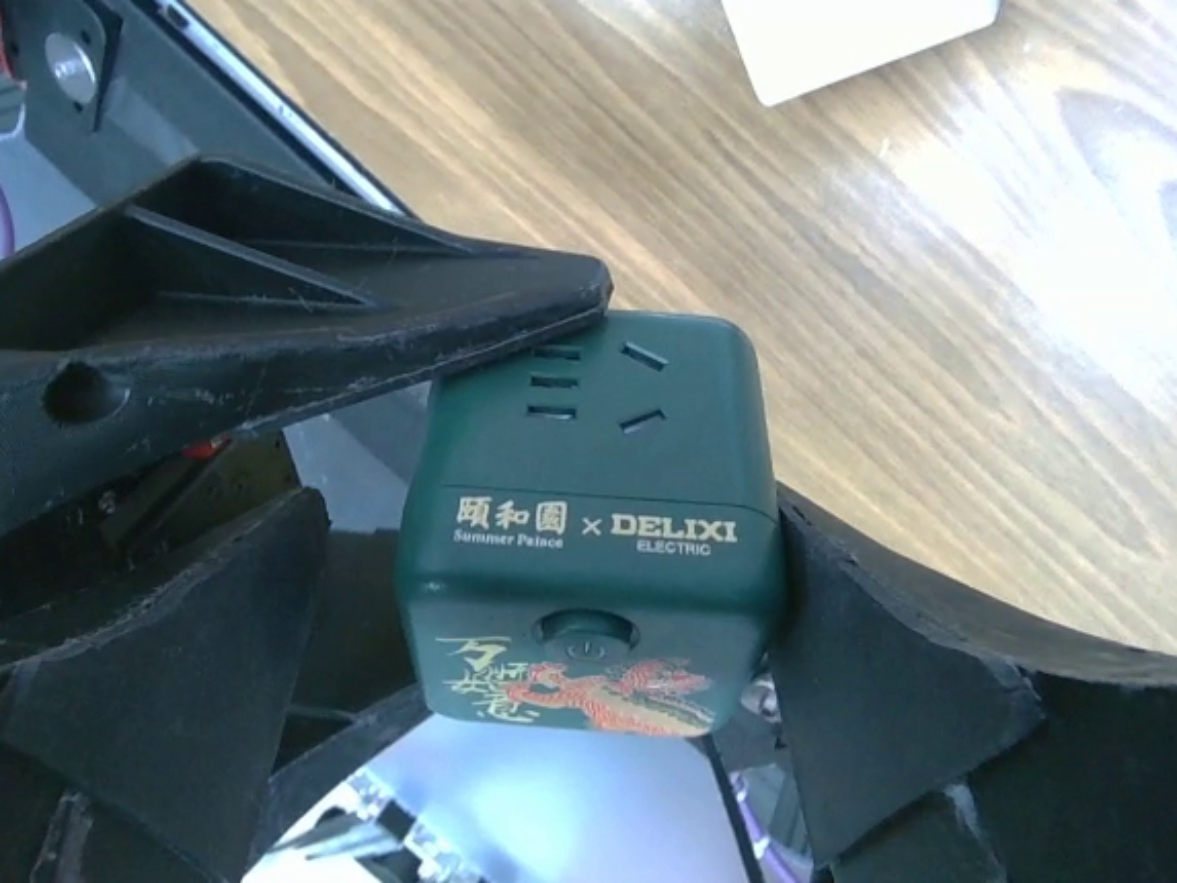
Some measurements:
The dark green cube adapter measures 5 cm across.
